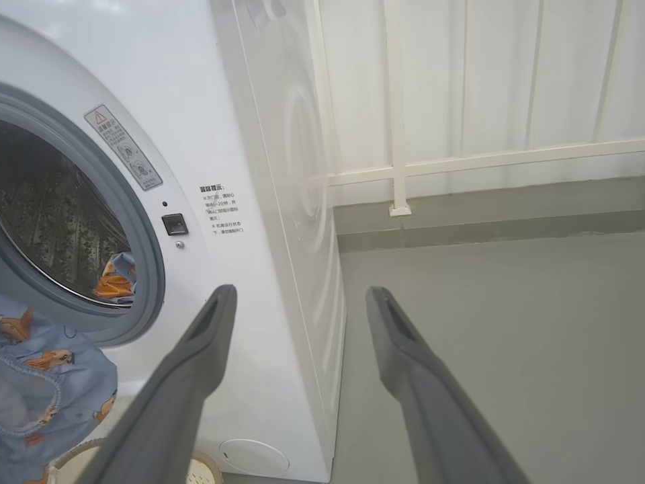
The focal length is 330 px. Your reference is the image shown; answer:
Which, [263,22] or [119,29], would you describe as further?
[263,22]

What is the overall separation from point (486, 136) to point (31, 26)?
1.20 meters

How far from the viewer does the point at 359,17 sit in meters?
1.04

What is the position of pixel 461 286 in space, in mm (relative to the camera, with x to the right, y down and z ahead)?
(383, 124, 931)

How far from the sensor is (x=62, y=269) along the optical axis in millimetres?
501

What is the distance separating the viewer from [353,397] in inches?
25.82

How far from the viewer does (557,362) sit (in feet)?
2.16

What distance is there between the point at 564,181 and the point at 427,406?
1453 millimetres

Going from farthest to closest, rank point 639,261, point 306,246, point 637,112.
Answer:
point 637,112 > point 639,261 > point 306,246

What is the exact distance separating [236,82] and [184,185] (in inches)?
3.68

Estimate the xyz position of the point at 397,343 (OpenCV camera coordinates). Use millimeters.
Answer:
(19, 25, 82)

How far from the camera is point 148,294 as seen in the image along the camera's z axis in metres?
0.37

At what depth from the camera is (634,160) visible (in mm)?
1173

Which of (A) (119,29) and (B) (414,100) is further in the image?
(B) (414,100)

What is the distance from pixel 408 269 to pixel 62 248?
2.932 ft

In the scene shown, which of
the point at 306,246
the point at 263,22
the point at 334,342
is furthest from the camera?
the point at 334,342

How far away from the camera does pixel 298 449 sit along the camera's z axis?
0.44 m

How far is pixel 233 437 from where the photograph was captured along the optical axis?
1.468ft

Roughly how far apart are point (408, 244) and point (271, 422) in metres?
0.86

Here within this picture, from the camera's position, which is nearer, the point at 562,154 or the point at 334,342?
the point at 334,342

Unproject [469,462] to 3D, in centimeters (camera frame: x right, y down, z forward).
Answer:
(2.6, 3.8, 5.6)

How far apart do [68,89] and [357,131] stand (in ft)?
3.29

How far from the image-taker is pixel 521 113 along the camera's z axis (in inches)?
43.55
